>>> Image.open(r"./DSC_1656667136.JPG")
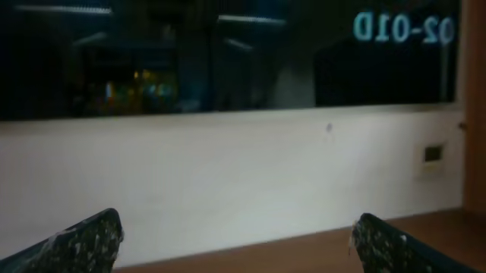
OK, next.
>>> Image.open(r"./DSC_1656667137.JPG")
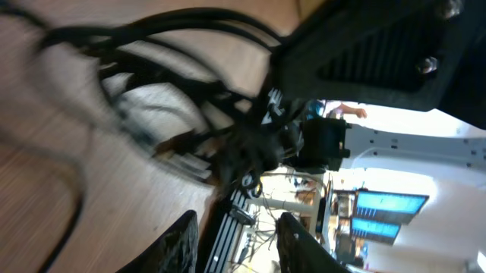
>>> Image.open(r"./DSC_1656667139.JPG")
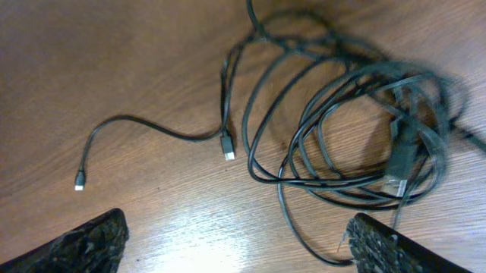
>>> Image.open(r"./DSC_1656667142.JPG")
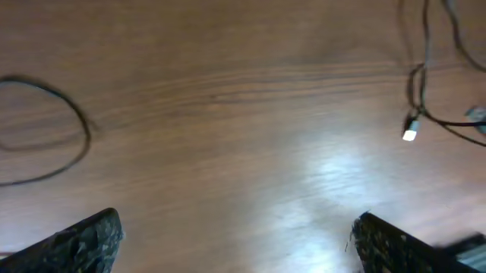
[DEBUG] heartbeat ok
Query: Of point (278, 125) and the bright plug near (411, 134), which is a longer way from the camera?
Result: The bright plug near (411, 134)
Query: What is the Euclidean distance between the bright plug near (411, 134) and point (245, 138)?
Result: Around 10.3 inches
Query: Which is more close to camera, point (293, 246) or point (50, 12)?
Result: Point (50, 12)
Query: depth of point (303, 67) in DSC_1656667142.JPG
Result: Around 11.7 inches
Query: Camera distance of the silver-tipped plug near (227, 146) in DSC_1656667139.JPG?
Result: Around 8.6 inches
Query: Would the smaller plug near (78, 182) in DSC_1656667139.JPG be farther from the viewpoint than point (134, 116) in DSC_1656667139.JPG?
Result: Yes
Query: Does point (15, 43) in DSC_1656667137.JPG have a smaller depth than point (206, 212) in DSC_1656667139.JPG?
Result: Yes
